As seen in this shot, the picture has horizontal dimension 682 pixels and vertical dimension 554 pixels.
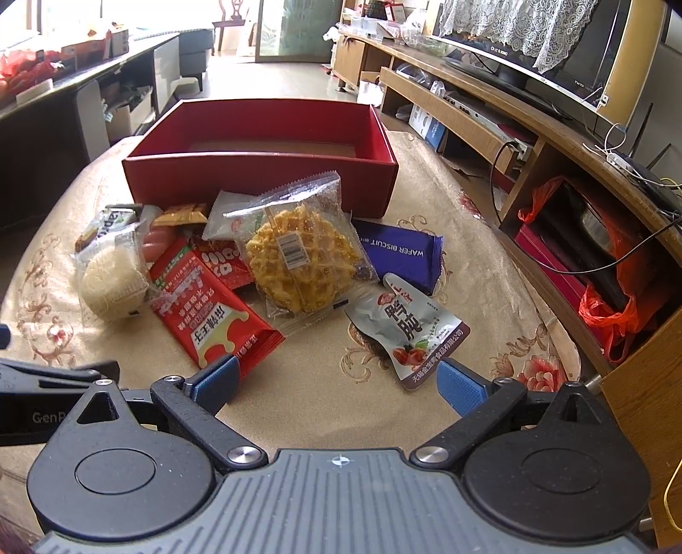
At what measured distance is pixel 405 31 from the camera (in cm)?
95.6

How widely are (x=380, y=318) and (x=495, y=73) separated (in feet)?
3.486

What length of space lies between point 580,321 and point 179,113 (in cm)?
75.0

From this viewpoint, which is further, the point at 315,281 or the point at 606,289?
the point at 606,289

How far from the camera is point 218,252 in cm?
26.4

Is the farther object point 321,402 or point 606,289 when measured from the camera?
point 606,289

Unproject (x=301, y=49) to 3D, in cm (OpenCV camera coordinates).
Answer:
(-34.0, -208.5, 219.2)

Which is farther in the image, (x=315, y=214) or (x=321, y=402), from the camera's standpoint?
(x=315, y=214)

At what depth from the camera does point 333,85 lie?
5.703 ft

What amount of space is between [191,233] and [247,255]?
6.5 centimetres

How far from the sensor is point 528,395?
0.079m

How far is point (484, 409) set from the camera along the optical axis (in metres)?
0.071

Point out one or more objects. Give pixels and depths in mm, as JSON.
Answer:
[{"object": "wooden TV cabinet", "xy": [554, 141], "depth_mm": 420}, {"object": "red packet", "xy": [209, 307], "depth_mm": 218}, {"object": "bagged waffle", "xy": [298, 252], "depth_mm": 231}, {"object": "wrapped white bun", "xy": [111, 283], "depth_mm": 189}, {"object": "blue wafer biscuit pack", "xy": [400, 253], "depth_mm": 288}, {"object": "grey pouch", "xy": [406, 330], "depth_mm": 237}]

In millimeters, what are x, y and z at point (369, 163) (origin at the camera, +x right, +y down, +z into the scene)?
(27, -116, 281)

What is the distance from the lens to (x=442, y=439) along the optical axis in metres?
0.061

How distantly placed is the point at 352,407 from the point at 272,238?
13.5 centimetres

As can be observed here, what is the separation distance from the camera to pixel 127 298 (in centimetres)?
19.4

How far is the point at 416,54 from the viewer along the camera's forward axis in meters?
0.828
